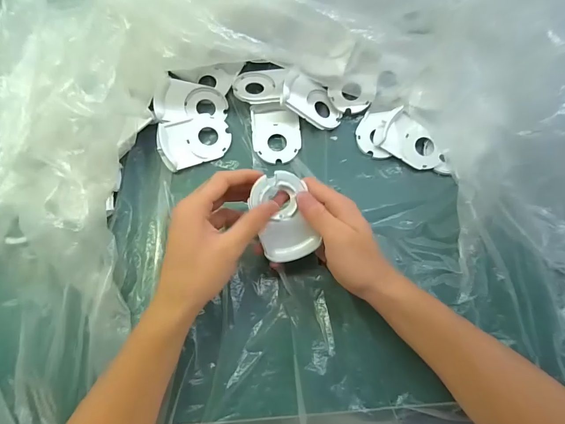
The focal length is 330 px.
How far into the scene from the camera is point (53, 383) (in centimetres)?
28.1

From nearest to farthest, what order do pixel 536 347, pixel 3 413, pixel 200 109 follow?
pixel 3 413
pixel 536 347
pixel 200 109

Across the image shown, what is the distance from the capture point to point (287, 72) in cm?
37.5

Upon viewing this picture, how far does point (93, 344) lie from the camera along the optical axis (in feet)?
0.994

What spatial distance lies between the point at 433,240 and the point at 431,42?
24.1 centimetres

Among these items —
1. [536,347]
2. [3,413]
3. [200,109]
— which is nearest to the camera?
[3,413]

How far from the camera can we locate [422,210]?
37.0cm

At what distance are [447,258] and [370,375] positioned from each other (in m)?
0.144

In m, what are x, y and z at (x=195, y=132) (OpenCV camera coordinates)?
(-0.104, -0.095, 0.389)

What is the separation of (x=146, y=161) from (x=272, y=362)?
0.859 feet

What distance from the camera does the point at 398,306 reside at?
279mm

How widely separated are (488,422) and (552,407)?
0.050 m

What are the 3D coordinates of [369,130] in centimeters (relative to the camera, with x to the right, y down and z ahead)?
(10.8, -10.1, 40.4)

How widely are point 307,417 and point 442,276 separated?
192 millimetres

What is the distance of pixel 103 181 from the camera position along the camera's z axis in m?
0.322

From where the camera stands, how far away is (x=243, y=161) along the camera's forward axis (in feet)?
1.269

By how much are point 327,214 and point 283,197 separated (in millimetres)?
48

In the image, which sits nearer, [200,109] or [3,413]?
[3,413]

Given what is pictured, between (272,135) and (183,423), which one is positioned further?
(272,135)

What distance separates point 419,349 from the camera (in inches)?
11.56

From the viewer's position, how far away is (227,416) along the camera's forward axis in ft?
0.978

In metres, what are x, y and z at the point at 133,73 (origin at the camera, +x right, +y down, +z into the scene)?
(-0.175, -0.163, 0.385)

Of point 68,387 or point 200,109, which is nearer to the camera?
point 68,387
